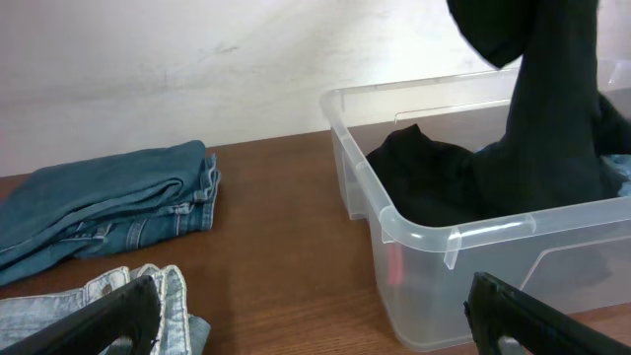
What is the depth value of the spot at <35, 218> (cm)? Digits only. 35.3
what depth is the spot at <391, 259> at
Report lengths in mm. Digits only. 208
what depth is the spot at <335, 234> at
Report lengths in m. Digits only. 0.370
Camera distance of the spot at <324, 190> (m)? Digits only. 0.450
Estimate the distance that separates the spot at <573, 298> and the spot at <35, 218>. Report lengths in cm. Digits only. 52.1
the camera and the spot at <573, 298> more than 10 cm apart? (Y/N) Y
